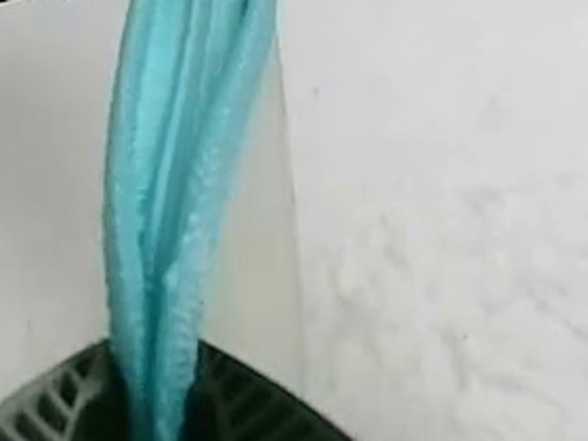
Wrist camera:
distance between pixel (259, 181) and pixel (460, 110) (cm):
9.9
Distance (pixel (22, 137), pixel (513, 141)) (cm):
21.8
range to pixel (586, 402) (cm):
36.1
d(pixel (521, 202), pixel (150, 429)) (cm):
30.9
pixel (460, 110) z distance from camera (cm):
44.0
